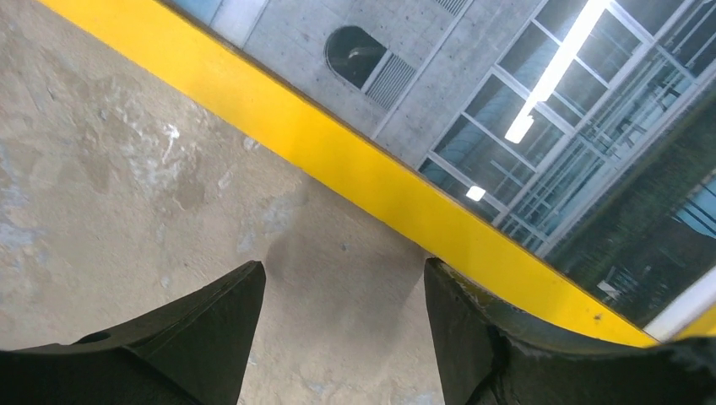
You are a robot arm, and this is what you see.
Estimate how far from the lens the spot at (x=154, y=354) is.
6.9 cm
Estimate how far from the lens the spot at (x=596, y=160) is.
13.5 cm
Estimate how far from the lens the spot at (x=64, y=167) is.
14.3 cm
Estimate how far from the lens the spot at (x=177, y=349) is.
7.8 cm
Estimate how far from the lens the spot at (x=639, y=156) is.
13.3 cm
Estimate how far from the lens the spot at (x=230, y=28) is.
12.2 cm
